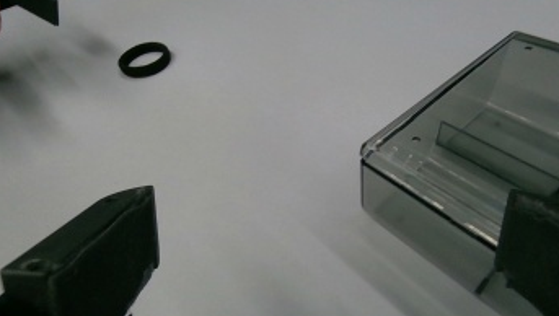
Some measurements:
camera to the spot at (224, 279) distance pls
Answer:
0.168 metres
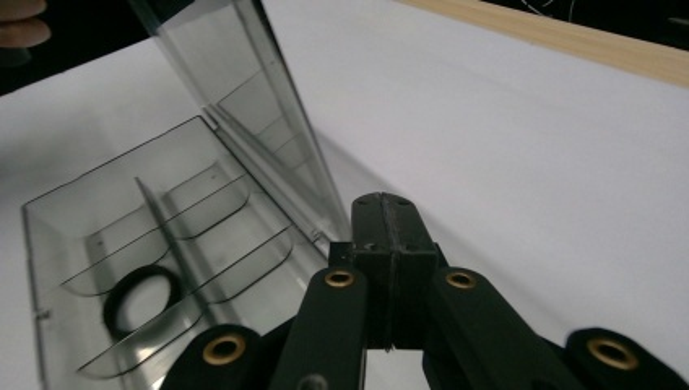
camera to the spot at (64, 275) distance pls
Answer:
0.208 metres
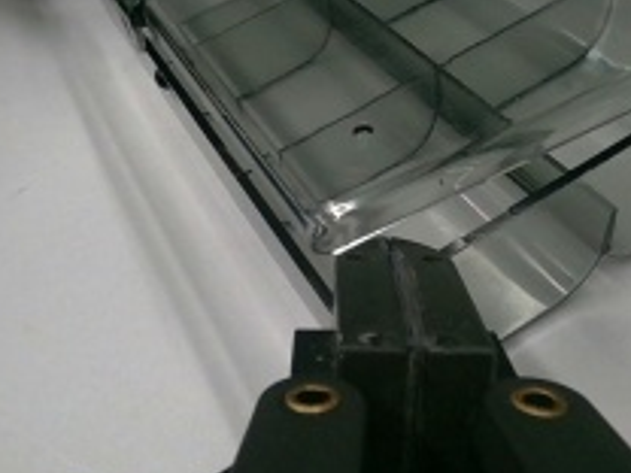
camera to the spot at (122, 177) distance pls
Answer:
0.208 metres
